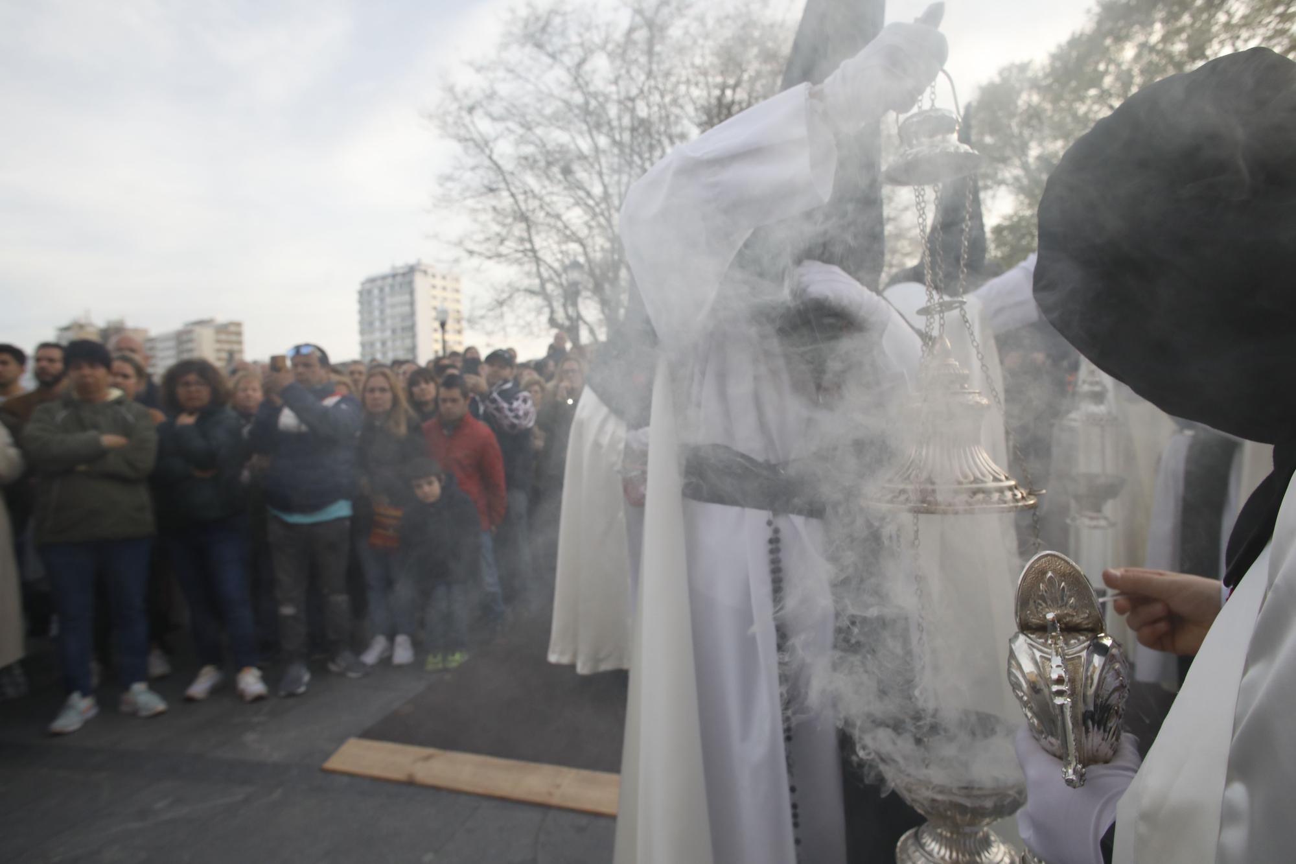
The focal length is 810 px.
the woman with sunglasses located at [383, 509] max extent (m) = 1.50
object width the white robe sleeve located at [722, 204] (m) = 0.23
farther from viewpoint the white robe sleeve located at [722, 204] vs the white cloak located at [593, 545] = white cloak
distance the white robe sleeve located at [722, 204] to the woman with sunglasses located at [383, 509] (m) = 2.96
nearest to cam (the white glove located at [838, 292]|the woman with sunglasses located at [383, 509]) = white glove
